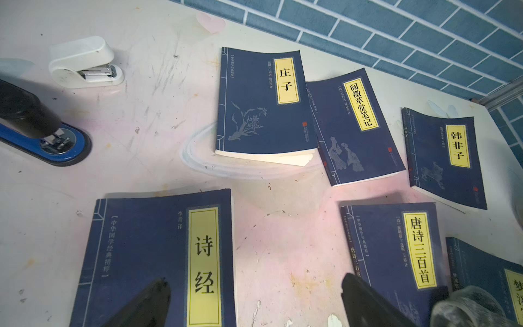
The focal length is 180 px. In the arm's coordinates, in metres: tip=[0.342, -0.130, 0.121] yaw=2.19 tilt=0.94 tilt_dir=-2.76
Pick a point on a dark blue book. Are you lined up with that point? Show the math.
Dark blue book: pixel (146, 255)
Going straight down, the gripper lands at: (230, 273)
Gap right in the picture ≈ -0.071 m
Gap up in the picture ≈ 0.014 m
Picture right, in the arm's axes = (cos(yaw), sin(yaw)) = (cos(2.19), sin(2.19)) = (-0.580, 0.814)
Picture up, in the arm's axes = (-sin(yaw), cos(yaw)) = (-0.814, -0.580)
Move = gap right * picture right + gap up * picture up = -0.071 * (-0.580, 0.814) + 0.014 * (-0.814, -0.580) = (0.030, -0.066) m
Target = tip + move = (0.342, -0.130) + (0.030, -0.066) = (0.372, -0.196) m
Distance to move = sqrt(0.030^2 + (-0.066)^2) = 0.072 m
Lined up (within 0.02 m)? 0.072 >= 0.02, so no
